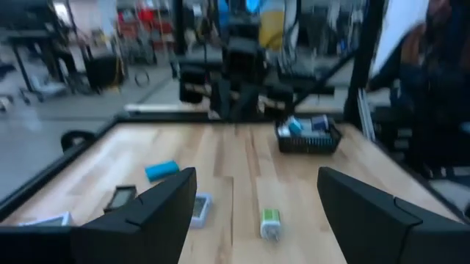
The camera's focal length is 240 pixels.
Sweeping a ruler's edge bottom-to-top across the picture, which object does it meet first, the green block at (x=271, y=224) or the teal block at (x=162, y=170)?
the green block
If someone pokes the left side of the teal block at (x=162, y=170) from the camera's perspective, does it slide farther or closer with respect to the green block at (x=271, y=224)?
closer
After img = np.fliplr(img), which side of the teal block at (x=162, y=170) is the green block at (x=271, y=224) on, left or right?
left
